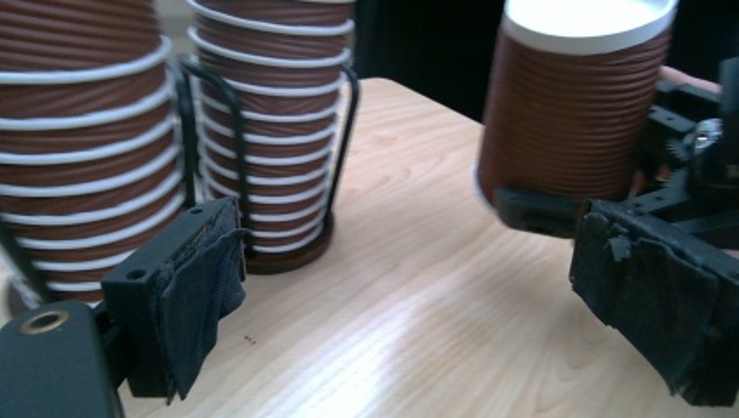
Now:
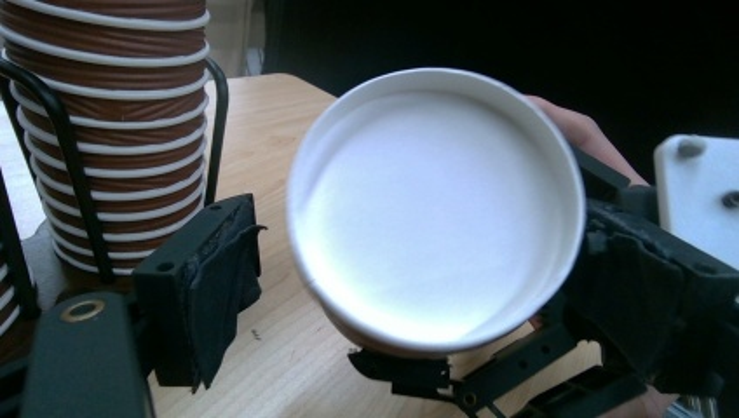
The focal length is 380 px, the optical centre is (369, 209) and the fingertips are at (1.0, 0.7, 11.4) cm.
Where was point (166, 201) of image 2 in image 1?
[302, 187]
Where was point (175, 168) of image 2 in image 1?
[312, 158]
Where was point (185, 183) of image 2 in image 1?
[317, 173]
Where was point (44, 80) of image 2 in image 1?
[226, 81]
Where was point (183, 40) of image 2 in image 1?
[332, 44]
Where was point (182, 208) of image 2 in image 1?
[313, 195]
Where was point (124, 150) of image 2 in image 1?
[277, 140]
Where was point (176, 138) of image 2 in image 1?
[317, 131]
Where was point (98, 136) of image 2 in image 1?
[259, 128]
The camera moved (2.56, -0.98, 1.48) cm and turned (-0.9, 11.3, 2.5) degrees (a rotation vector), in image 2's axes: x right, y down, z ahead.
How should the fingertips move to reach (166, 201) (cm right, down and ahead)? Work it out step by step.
Match in image 1: (302, 187)
Lens distortion: small
Without the rotation = (302, 187) rotated by (0.9, -11.3, -2.5) degrees = (220, 184)
Parallax in x = 220 − 166 = 54 px
Pixels from centre = 220 − 369 = -149 px
Depth = (focal length × move right − pixels from centre × move ahead) / parallax = (380 × 2.56 − (-149) × 1.48) / 54 = (972.8 − (-220.52)) / 54 = 1193.32 / 54 = 22.1 cm
Right of the camera ≈ -12.0 cm
Down from the camera ≈ -0.5 cm
From the fingertips = (right, down, depth) − fingertips = (-12.0, -0.5, 22.1) − (1.0, 0.7, 11.4) = (-13.0, -1.2, 10.7) cm
If I closed now, would that point be between the fingertips? no
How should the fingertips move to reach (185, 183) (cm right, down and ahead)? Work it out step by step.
Match in image 1: (317, 173)
Lens distortion: small
Without the rotation = (317, 173) rotated by (0.9, -11.3, -2.5) degrees = (236, 169)
Parallax in x = 236 − 185 = 51 px
Pixels from centre = 236 − 369 = -133 px
Depth = (focal length × move right − pixels from centre × move ahead) / parallax = (380 × 2.56 − (-133) × 1.48) / 51 = (972.8 − (-196.84)) / 51 = 1169.64 / 51 = 22.9 cm
Right of the camera = (x − centre x) × depth / focal length = (185 − 369) × 22.9 / 380 = -11.1 cm
Down from the camera = (y − centre y) × depth / focal length = (183 − 209) × 22.9 / 380 = -1.6 cm
From the fingertips = (right, down, depth) − fingertips = (-11.1, -1.6, 22.9) − (1.0, 0.7, 11.4) = (-12.1, -2.3, 11.5) cm
If I closed now, would that point be between the fingertips? no
